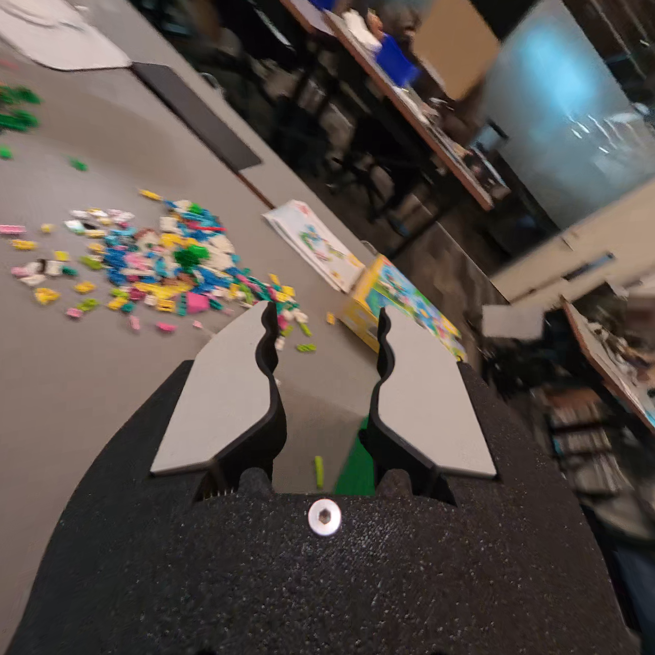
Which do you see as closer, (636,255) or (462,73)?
(462,73)

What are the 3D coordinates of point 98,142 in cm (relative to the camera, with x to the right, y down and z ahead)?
(-31.8, -25.8, 38.3)

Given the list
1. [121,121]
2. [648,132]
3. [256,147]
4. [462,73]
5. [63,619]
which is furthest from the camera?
[648,132]

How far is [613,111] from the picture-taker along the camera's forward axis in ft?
8.438

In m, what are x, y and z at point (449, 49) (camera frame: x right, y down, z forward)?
(0.532, -1.208, 1.194)

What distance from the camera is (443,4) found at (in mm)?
1118

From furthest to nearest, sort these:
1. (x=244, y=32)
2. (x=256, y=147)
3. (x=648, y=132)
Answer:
1. (x=648, y=132)
2. (x=244, y=32)
3. (x=256, y=147)

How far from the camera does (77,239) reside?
30.8 cm

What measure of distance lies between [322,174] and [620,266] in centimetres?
361.9

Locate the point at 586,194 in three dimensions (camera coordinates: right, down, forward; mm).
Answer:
(2803, -1438, 2973)

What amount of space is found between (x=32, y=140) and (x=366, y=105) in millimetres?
1534

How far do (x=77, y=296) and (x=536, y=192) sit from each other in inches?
163.62

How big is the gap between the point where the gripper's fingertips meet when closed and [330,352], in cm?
31.9

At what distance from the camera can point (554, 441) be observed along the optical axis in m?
2.566

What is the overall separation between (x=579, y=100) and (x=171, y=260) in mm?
4018

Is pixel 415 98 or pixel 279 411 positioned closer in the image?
pixel 279 411

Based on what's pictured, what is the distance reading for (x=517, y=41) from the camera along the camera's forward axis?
255.0 centimetres

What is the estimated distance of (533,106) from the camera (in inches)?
108.17

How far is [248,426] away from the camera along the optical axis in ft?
0.227

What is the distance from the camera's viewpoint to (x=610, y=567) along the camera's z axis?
1.262 meters

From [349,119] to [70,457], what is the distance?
168.39 inches

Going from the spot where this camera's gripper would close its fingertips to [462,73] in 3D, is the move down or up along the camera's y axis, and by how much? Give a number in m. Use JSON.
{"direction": "up", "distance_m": 1.122}

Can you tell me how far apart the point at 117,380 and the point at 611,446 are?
427.0 cm

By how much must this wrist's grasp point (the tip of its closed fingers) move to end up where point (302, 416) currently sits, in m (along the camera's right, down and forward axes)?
(-0.034, 0.130, 0.229)

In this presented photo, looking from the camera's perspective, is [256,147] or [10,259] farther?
[256,147]

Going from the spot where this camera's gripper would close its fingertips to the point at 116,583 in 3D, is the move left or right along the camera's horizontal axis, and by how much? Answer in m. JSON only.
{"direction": "left", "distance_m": 0.032}

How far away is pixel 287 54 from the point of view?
1867 mm
